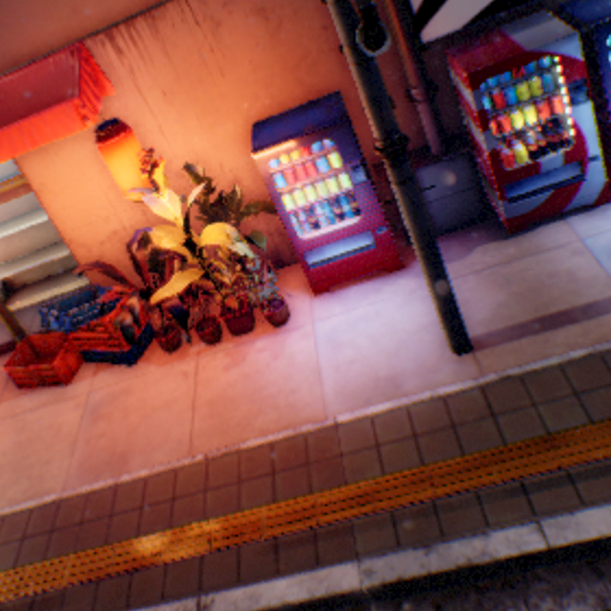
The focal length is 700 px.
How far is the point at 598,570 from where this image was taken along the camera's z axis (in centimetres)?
556

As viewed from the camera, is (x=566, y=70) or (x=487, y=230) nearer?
(x=566, y=70)

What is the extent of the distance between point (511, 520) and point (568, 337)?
1972 millimetres

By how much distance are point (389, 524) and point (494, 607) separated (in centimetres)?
92

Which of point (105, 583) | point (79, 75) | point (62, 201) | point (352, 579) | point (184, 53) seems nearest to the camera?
point (352, 579)

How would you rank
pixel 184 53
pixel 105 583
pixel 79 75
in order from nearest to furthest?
pixel 105 583 < pixel 79 75 < pixel 184 53

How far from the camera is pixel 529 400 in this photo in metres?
6.58

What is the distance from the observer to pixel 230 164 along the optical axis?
847 cm

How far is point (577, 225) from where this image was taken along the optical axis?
8.12 meters

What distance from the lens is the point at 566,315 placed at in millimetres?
7188

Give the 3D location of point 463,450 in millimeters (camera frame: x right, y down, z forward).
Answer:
(1286, 1177, 6410)

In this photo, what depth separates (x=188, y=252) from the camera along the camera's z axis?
817 centimetres

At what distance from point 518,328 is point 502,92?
246 cm

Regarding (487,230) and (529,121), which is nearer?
(529,121)

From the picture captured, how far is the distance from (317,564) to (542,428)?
2165mm

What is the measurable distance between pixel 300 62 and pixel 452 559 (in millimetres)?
5191

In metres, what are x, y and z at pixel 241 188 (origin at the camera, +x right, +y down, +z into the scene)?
(-0.78, -1.40, 8.10)

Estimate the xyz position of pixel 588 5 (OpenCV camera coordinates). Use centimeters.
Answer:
(288, -314, 735)

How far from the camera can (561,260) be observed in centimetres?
777

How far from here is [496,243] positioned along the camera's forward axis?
8.35m

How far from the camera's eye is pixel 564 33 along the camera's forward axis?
7038 mm

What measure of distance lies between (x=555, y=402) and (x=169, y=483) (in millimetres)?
3687
